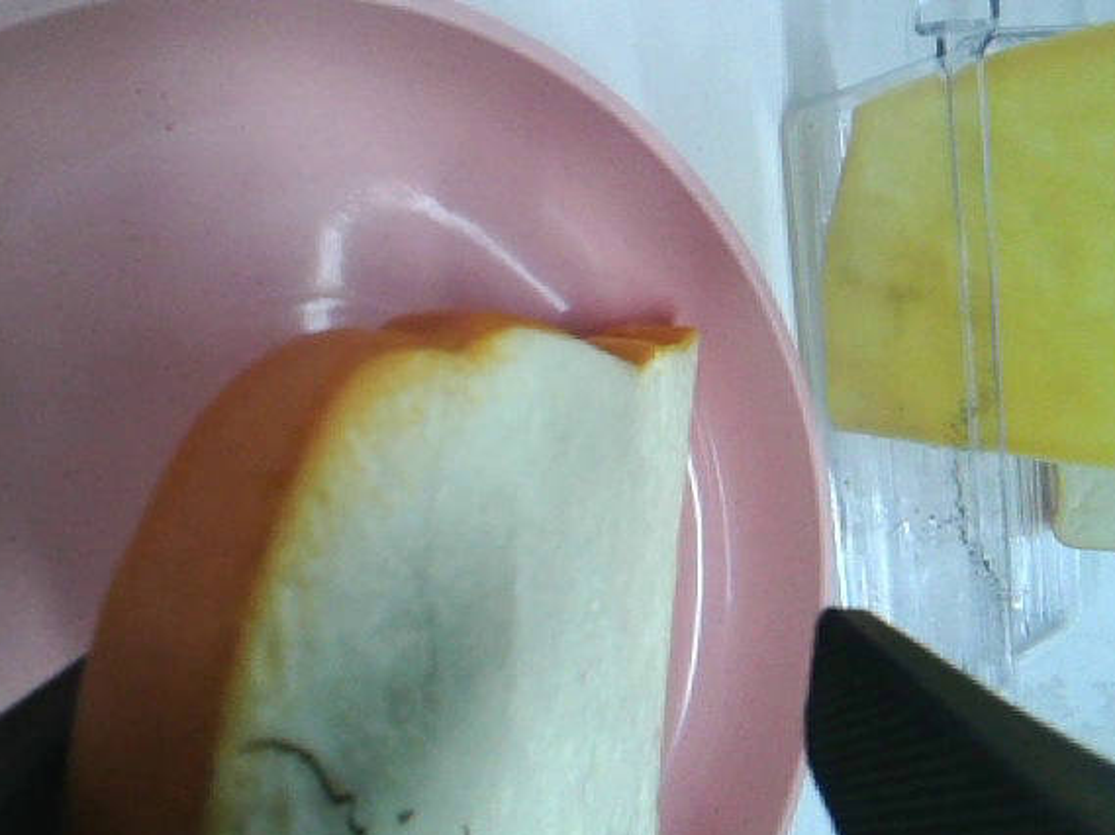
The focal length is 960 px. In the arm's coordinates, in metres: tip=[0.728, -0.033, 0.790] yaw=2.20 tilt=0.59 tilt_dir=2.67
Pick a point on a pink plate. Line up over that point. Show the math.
Pink plate: at (130, 195)
Going straight down, the gripper lands at: (326, 575)
Gap right in the picture ≈ -0.032 m
Gap up in the picture ≈ 0.062 m
Picture right, in the arm's axes = (cos(yaw), sin(yaw)) = (cos(2.20), sin(2.20)) = (-0.589, 0.808)
Picture up, in the arm's axes = (-sin(yaw), cos(yaw)) = (-0.808, -0.589)
Move = gap right × picture right + gap up × picture up = -0.032 × (-0.589, 0.808) + 0.062 × (-0.808, -0.589) = (-0.031, -0.062) m
Goal = tip + move = (0.728, -0.033) + (-0.031, -0.062) = (0.697, -0.095) m
Distance to move = √((-0.031)² + (-0.062)²) = 0.069 m
Lined up already (within 0.02 m)? 0.069 ≥ 0.02, so no
